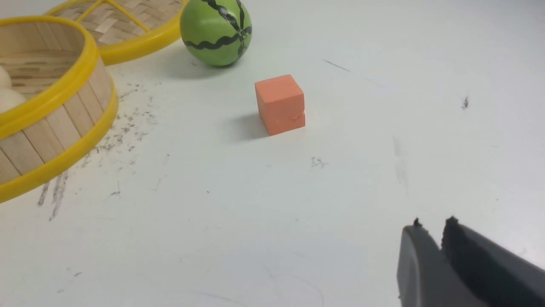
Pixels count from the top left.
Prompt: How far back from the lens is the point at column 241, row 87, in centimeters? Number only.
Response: 40.4

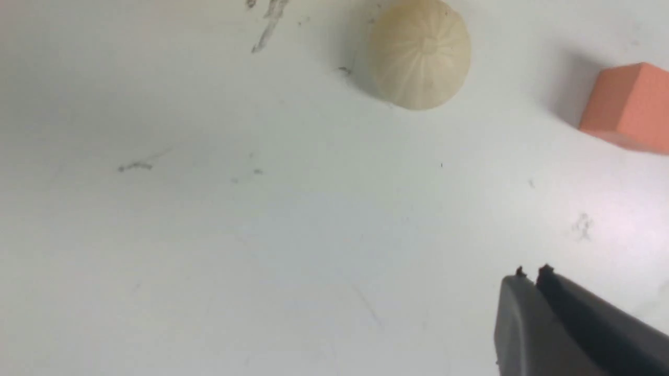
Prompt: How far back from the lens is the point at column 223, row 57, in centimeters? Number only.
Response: 25.2

